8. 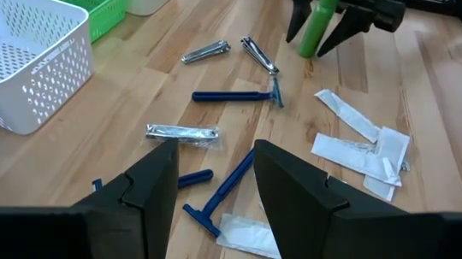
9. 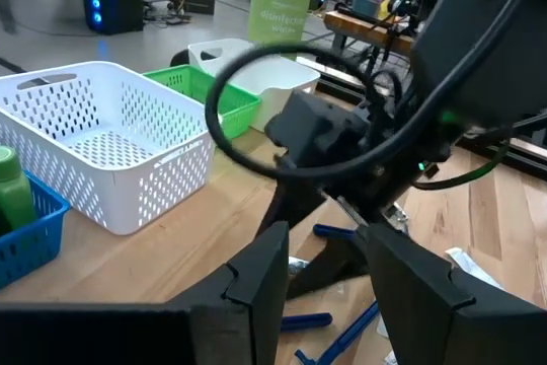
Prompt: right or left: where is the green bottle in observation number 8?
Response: right

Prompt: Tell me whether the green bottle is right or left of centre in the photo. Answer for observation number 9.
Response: left

